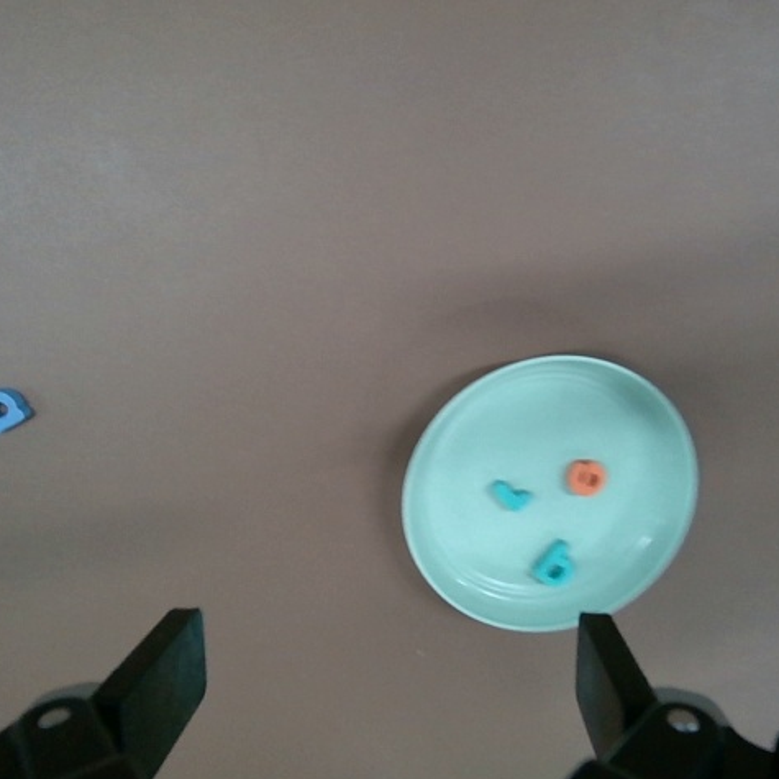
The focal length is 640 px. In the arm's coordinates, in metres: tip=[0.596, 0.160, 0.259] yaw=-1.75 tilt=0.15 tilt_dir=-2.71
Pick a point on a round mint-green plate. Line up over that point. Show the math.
Round mint-green plate: pixel (476, 445)
Where the gripper would land: (382, 392)
Offset right in the picture ~ 0.061 m
Offset up in the picture ~ -0.036 m
Picture right, in the arm's axes = (cos(yaw), sin(yaw)) = (cos(-1.75), sin(-1.75)) = (-0.178, -0.984)
Picture up, in the arm's axes = (-sin(yaw), cos(yaw)) = (0.984, -0.178)
Move = offset right * picture right + offset up * picture up = 0.061 * (-0.178, -0.984) + (-0.036) * (0.984, -0.178) = (-0.046, -0.054) m
Goal = tip + move = (0.596, 0.160) + (-0.046, -0.054) = (0.550, 0.106) m
Distance to move = sqrt((-0.046)**2 + (-0.054)**2) = 0.071 m
Lined up to begin with (within 0.02 m)? 0.071 >= 0.02, so no
